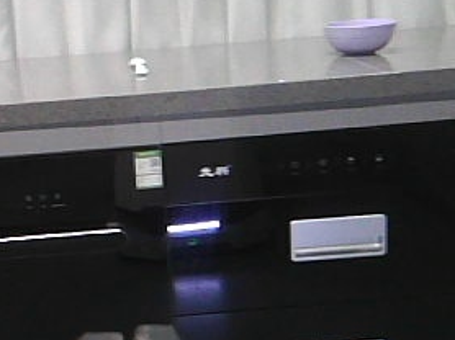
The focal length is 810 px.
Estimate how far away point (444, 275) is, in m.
1.417
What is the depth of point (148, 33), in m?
1.912
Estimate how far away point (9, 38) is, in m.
1.918
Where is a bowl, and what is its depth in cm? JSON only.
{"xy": [364, 35], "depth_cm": 148.6}
